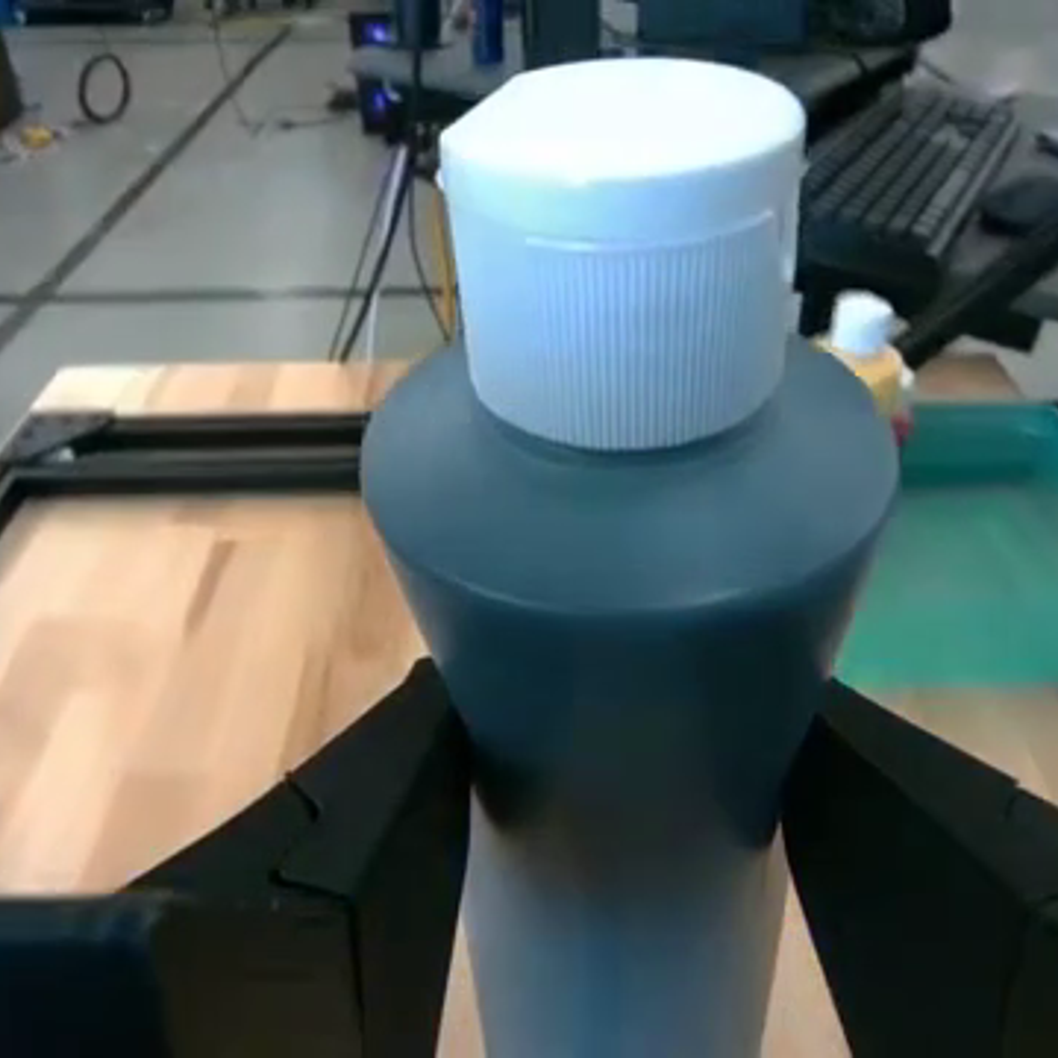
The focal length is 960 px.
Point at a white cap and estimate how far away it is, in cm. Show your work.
Position in the image: (621, 248)
Endpoints: (454, 254), (794, 254)
Size in pixels = 794 - 454 = 340 px
Actual size ~ 2.4 cm
Depth = focal length * actual size / size in pixels = 960 * 2.4 / 340 = 6.8 cm
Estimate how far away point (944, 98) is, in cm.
102.2
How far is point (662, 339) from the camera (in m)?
0.065
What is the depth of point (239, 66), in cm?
476.9
